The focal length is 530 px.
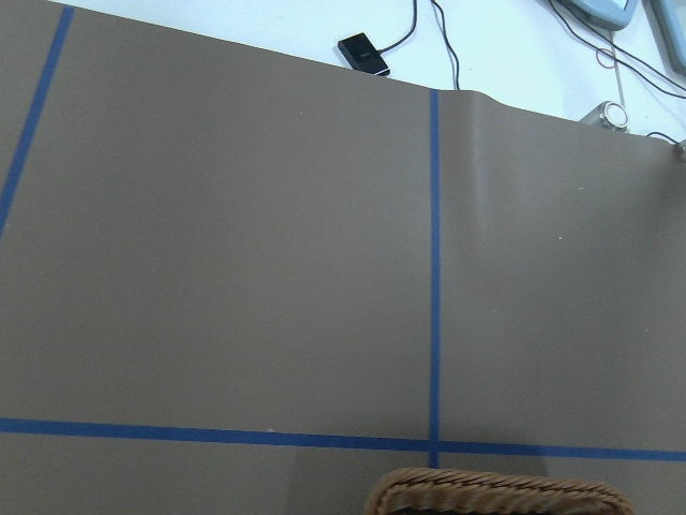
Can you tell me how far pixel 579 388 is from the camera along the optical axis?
0.536m

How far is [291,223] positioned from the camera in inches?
19.84

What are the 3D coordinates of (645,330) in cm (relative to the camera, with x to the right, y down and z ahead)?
(29.2, 8.1, 58.3)

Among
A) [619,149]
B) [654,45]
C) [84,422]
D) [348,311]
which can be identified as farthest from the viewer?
[654,45]

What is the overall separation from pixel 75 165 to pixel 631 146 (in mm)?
626

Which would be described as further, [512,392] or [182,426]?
[512,392]

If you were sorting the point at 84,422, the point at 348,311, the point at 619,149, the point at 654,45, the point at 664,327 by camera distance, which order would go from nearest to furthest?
1. the point at 84,422
2. the point at 348,311
3. the point at 664,327
4. the point at 619,149
5. the point at 654,45

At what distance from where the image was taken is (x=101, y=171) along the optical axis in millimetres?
467

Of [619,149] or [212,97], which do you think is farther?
[619,149]

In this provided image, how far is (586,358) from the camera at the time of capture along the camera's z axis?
55.0 cm

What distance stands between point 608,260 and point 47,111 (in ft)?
1.941

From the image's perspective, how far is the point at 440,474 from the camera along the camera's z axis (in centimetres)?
42.6

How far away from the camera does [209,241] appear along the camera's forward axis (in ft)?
1.556

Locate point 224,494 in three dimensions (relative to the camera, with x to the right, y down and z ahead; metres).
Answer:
(-0.126, 0.185, 0.411)

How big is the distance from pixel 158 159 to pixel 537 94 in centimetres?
48.9

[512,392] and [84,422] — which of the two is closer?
[84,422]

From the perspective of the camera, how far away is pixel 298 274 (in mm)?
489

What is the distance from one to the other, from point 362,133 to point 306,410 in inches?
11.44

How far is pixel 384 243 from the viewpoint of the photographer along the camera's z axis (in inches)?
20.73

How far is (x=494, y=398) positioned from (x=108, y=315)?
13.95 inches

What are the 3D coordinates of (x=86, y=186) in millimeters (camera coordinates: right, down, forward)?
(-263, -64, 459)

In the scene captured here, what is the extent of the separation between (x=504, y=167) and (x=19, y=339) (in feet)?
1.619

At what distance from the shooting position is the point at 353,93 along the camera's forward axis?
574 mm
